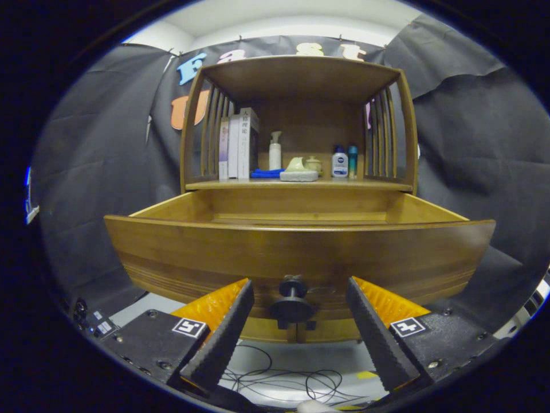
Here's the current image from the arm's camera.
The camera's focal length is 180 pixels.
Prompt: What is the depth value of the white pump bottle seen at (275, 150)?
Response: 64.8 cm

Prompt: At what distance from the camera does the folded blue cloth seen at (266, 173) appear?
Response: 58.9 cm

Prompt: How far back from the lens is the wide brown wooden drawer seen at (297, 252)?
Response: 14.9 cm

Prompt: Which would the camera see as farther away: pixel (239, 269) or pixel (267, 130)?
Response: pixel (267, 130)

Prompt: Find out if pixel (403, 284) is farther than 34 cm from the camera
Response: nope

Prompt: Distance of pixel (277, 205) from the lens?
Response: 49.5 cm

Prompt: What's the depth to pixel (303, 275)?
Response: 15.4 cm

